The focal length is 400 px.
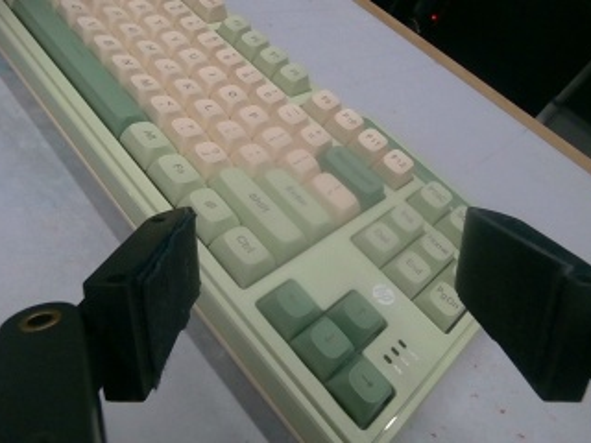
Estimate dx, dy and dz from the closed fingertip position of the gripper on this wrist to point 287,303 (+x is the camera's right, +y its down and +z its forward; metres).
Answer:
(-0.012, 0.024, 0.036)

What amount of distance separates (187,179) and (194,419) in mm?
93

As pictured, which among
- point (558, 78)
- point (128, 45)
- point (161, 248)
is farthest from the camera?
point (558, 78)

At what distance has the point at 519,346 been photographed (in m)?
0.081

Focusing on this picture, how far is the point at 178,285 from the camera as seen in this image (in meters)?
0.087

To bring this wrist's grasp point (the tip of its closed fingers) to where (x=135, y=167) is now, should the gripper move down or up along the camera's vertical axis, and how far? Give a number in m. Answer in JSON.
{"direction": "up", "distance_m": 0.031}

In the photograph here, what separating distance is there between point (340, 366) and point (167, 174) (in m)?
0.104

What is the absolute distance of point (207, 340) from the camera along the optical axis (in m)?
0.159

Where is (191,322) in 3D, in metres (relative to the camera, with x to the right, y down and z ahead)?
(-0.042, 0.041, 0.162)

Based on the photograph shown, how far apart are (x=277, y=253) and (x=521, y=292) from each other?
0.325 ft

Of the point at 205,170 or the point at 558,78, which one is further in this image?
the point at 558,78

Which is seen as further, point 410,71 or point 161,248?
point 410,71

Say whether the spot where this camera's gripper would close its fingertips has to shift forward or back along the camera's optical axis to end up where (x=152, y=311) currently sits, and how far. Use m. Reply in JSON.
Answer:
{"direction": "back", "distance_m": 0.040}

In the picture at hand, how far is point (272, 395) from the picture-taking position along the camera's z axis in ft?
0.473

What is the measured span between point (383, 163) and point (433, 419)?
0.406 ft

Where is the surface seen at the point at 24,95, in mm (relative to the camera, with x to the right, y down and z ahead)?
(-144, -67, 212)

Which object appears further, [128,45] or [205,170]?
[128,45]

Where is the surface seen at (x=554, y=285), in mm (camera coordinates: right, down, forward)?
(47, 12, 72)

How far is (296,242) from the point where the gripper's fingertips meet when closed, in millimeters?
57

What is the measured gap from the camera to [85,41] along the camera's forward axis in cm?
21.7

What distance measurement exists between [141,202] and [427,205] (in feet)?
0.447

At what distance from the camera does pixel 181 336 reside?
156 mm

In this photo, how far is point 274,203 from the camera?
0.177 meters

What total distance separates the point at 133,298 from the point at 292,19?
389 mm

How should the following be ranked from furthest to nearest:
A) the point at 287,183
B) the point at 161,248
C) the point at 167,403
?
the point at 287,183 → the point at 167,403 → the point at 161,248

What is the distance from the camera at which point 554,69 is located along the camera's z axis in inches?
56.34

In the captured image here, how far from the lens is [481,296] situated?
0.094 m
